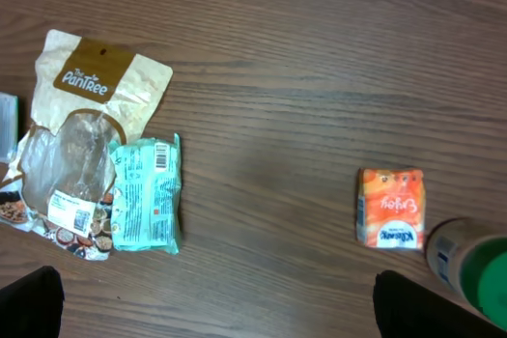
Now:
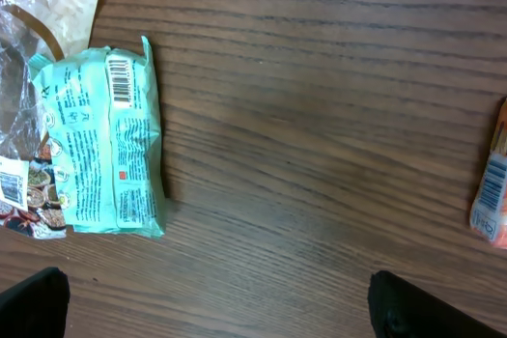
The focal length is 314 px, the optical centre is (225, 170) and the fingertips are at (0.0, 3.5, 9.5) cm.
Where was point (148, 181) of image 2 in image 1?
[173, 215]
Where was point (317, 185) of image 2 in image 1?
[272, 219]
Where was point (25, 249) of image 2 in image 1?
[66, 276]
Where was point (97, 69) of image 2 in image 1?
[149, 149]
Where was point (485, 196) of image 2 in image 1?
[359, 219]
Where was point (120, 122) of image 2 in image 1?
[158, 179]
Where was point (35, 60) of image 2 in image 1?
[111, 144]
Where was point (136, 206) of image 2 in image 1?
[164, 230]
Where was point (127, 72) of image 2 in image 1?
[166, 152]
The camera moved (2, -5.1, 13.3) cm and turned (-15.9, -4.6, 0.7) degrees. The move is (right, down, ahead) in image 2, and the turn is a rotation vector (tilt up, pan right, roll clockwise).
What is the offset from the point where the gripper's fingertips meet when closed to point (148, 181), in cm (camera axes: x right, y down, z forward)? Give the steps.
In image 1: (173, 215)
Lens distortion: small
Without the rotation = (173, 215) rotated by (15.9, 4.6, -0.7) degrees = (199, 128)
Shift in y = 128 - 181 = -53 px
Pixels from centre = 128 - 170 = -42 px
Depth = (focal length · move down - pixels from centre · move ahead) / shift = (314 · (-5.1) - (-42) · 13.3) / (-53) = (-1601.4 - (-558.6)) / (-53) = -1042.8 / (-53) = 19.7 cm
Right of the camera = (x - centre x) · depth / focal length = (148 - 225) · 19.7 / 314 = -4.8 cm
Down from the camera = (y - centre y) · depth / focal length = (181 - 170) · 19.7 / 314 = 0.7 cm
From the fingertips = (right, down, depth) - fingertips = (-4.8, 0.7, 19.7) - (0.0, 3.5, 9.5) = (-4.8, -2.8, 10.2) cm
Between the fingers? no
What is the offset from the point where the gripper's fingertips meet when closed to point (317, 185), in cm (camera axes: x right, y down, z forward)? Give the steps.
In image 1: (272, 219)
Lens distortion: small
Without the rotation = (272, 219) rotated by (15.9, 4.6, -0.7) degrees = (298, 131)
Shift in y = 131 - 185 = -54 px
Pixels from centre = 131 - 170 = -39 px
Depth = (focal length · move down - pixels from centre · move ahead) / shift = (314 · (-5.1) - (-39) · 13.3) / (-54) = (-1601.4 - (-518.7)) / (-54) = -1082.7 / (-54) = 20.1 cm
Right of the camera = (x - centre x) · depth / focal length = (317 - 225) · 20.1 / 314 = 5.9 cm
Down from the camera = (y - centre y) · depth / focal length = (185 - 170) · 20.1 / 314 = 1.0 cm
From the fingertips = (right, down, depth) - fingertips = (5.9, 1.0, 20.1) - (0.0, 3.5, 9.5) = (5.9, -2.5, 10.6) cm
Between the fingers? no
